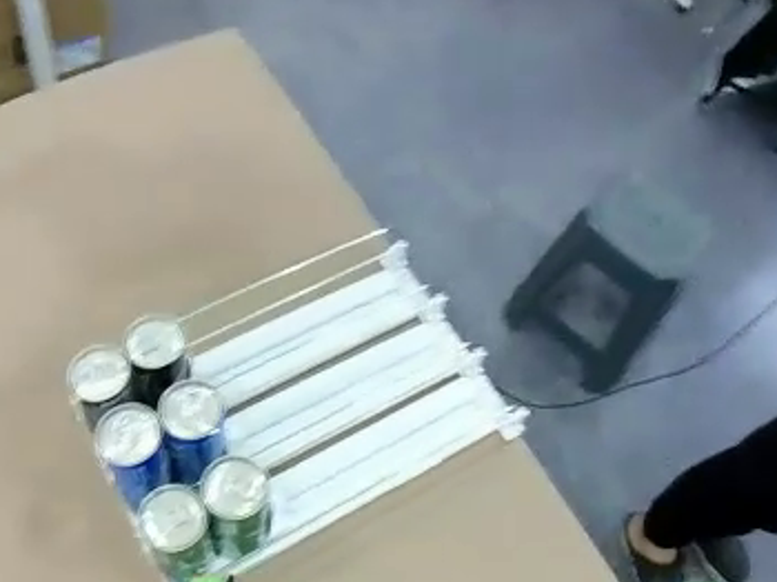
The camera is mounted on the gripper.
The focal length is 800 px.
Input: I'd like the distance from the camera to the green can @ (236, 483).
Output: 59.2 centimeters
Input: Width across the green can @ (236, 483), please.
Output: 4.9 centimeters
